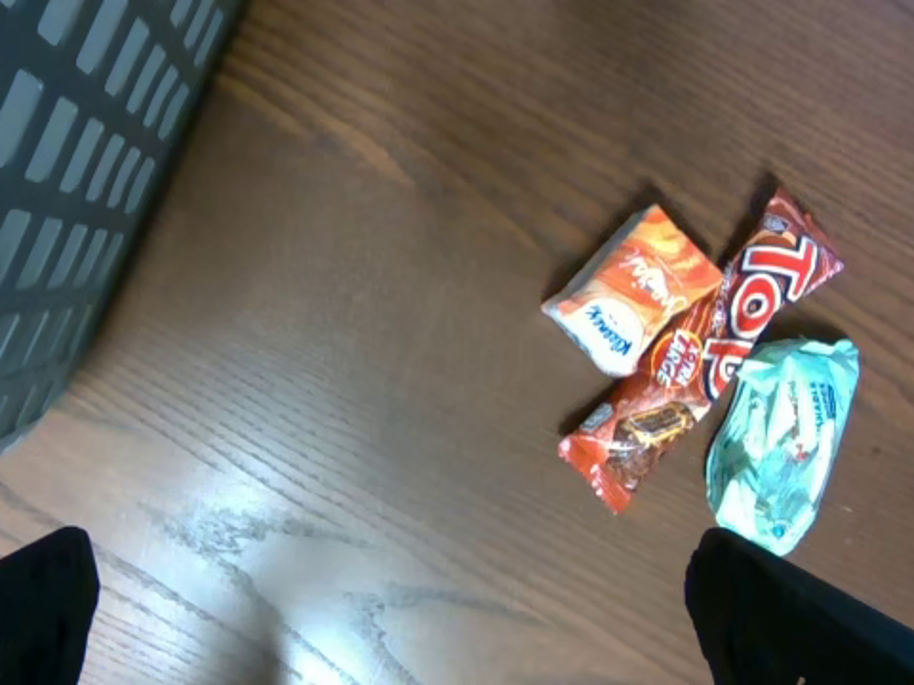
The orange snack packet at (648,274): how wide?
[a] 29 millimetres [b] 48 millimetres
[b] 48 millimetres
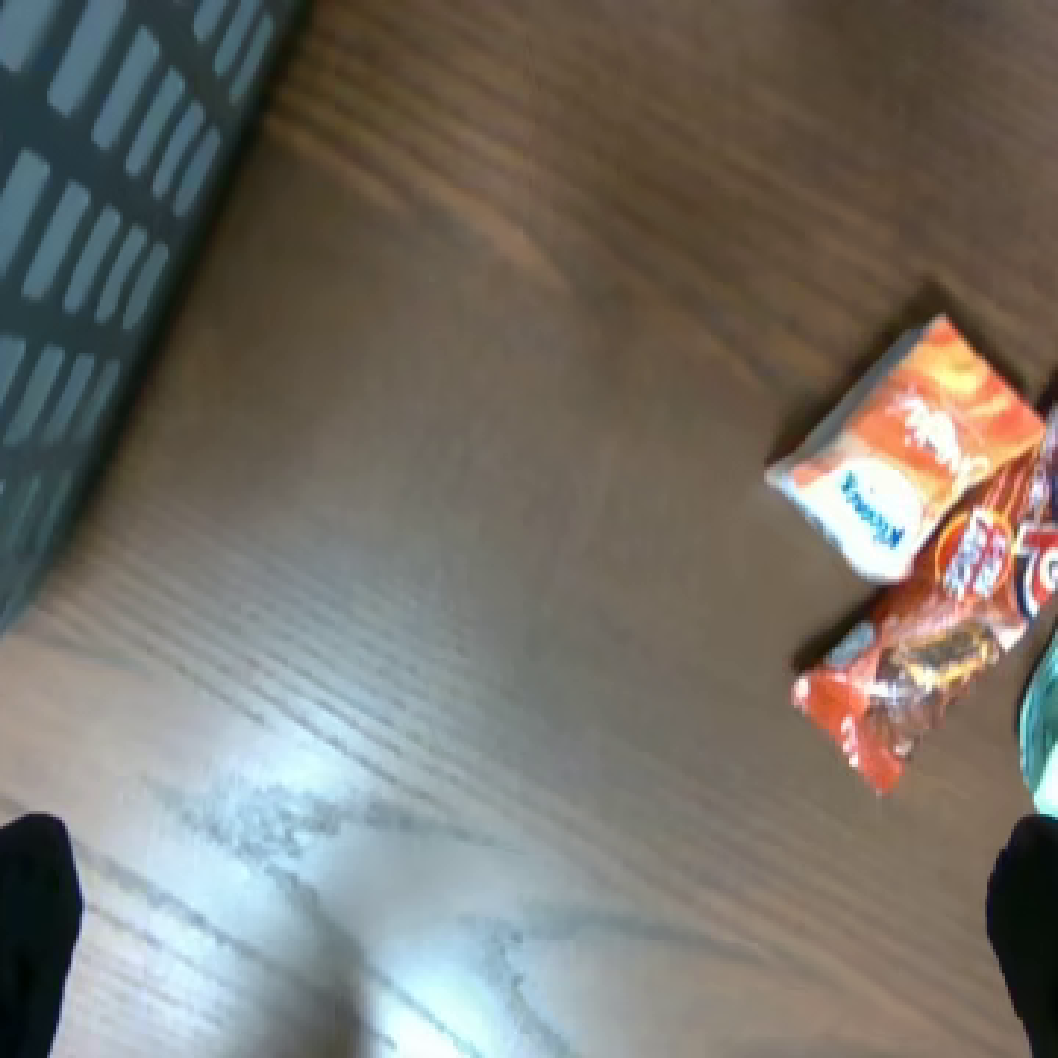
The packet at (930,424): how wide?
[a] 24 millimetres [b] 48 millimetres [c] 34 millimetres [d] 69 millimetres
[b] 48 millimetres
